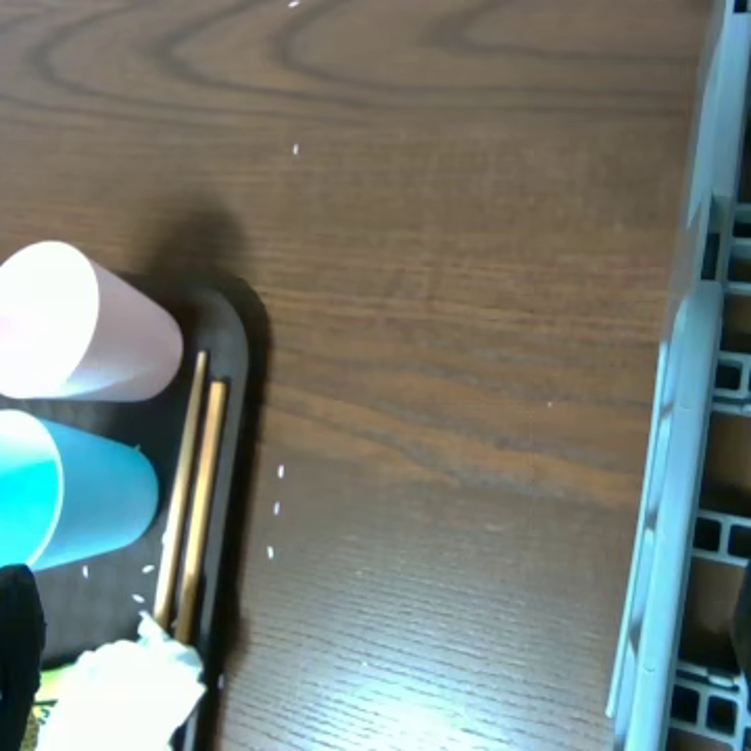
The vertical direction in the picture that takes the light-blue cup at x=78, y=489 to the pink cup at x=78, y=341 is up.
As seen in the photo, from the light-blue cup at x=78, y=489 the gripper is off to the right.
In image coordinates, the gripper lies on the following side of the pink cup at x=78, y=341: right.
